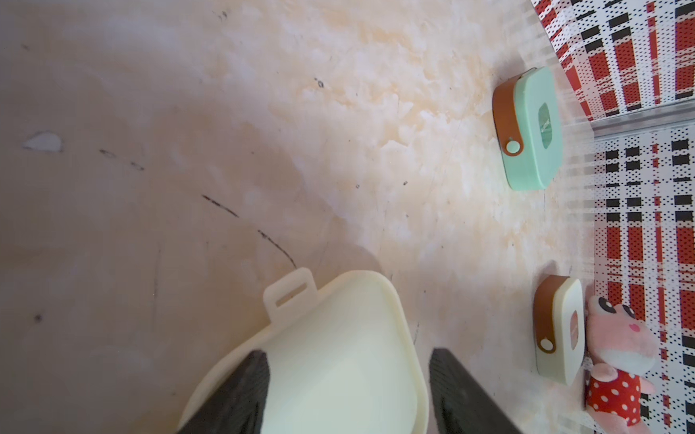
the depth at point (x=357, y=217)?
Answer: 14.3 cm
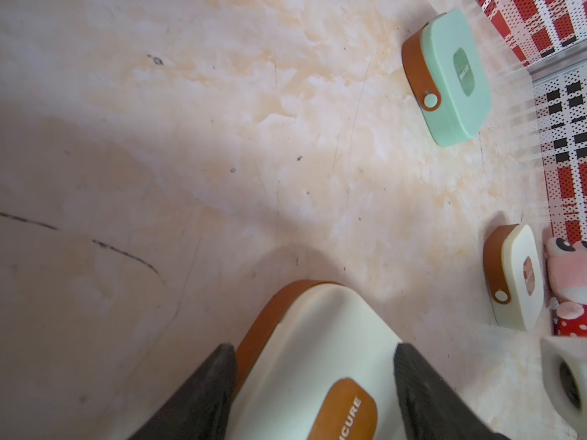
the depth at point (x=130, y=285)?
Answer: 9.7 cm
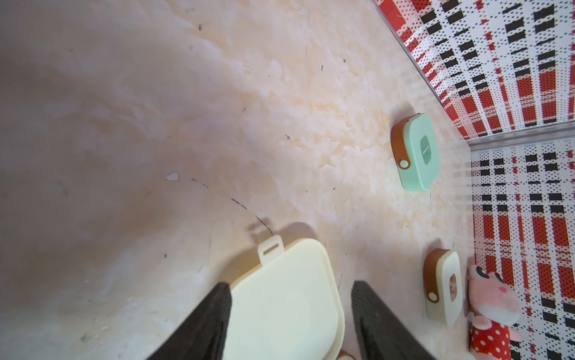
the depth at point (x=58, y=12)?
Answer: 10.0 cm
